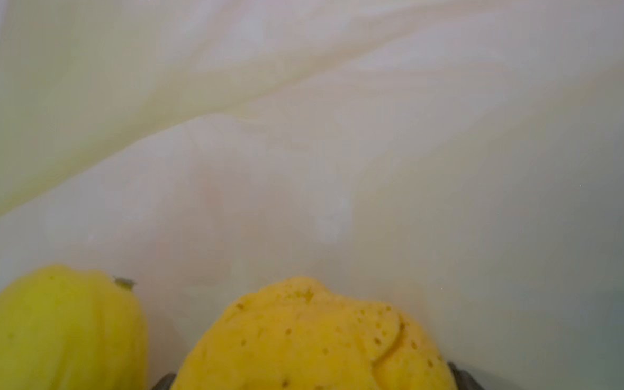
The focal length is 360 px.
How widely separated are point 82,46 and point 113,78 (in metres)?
0.041

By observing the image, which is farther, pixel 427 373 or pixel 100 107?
pixel 100 107

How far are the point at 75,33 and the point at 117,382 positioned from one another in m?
0.220

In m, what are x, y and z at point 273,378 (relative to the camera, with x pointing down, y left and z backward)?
(0.036, 0.008, -0.075)

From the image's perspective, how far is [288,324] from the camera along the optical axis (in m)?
0.082

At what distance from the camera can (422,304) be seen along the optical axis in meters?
0.136

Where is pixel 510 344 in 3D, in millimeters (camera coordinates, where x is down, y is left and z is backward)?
(50, -70, -127)

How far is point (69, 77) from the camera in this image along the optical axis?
0.210 meters

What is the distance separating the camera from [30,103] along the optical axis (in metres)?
0.203

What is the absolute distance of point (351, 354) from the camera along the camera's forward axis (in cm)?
7.8

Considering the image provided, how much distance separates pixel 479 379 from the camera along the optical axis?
0.401 ft

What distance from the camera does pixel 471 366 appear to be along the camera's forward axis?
12.4cm

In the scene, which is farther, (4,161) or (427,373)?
(4,161)

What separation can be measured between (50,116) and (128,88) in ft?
0.146

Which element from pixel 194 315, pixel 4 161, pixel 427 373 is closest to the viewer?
pixel 427 373

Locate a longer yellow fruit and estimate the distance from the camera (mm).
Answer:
(20, 381), 86 mm

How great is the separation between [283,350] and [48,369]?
0.200 ft

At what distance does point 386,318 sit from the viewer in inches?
3.43
